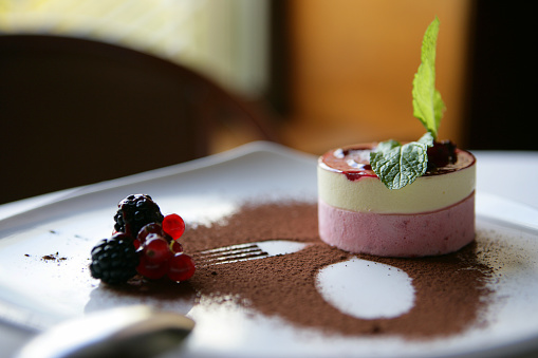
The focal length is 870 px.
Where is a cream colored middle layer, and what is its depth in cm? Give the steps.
Pixel: (395, 199)
Edges: (319, 192), (474, 188)
Size in the image = √((474 - 319)² + (192 - 188)²) = 155 px
True size ≈ 7.0 cm
Depth = focal length × true size / size in the image = 870 × 7.0 / 155 = 39.3 cm
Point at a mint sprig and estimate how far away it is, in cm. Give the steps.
Pixel: (427, 112)
Edges: (393, 188), (438, 19)
Size in the image = √((438 - 393)² + (188 - 19)²) = 175 px
True size ≈ 8.0 cm
Depth = focal length × true size / size in the image = 870 × 8.0 / 175 = 39.8 cm
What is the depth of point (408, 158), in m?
0.390
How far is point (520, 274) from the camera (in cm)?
36.9
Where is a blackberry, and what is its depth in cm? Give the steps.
Pixel: (114, 260)
Edges: (100, 279), (129, 237)
Size in the image = √((129 - 100)² + (279 - 237)²) = 51 px
True size ≈ 2.1 cm
Depth = focal length × true size / size in the image = 870 × 2.1 / 51 = 35.8 cm
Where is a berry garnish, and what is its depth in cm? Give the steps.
Pixel: (142, 245)
Edges: (92, 257), (184, 231)
Size in the image = √((184 - 92)² + (257 - 231)²) = 96 px
True size ≈ 3.9 cm
Depth = focal length × true size / size in the image = 870 × 3.9 / 96 = 35.3 cm
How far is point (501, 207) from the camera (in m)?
0.448
